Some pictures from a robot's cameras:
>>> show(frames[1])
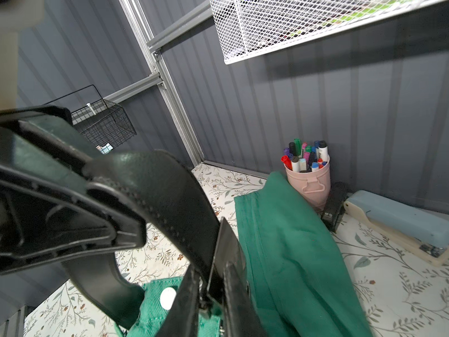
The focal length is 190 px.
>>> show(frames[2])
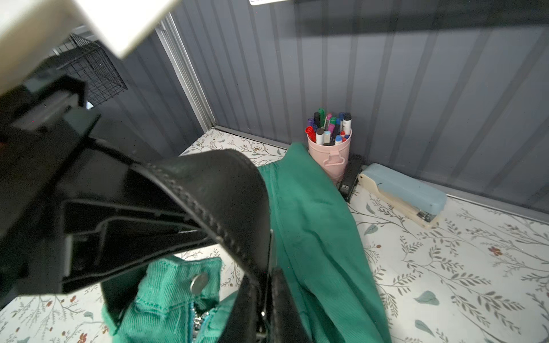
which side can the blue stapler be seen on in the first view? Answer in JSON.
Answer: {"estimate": "right"}
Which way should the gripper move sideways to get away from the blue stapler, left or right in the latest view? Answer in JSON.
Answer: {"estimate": "left"}
